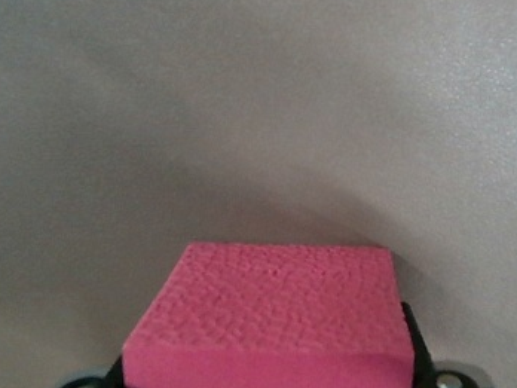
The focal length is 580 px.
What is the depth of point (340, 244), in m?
0.168
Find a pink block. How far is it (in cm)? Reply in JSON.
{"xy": [268, 356], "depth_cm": 11.3}
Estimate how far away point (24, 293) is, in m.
0.175
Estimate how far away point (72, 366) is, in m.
0.178
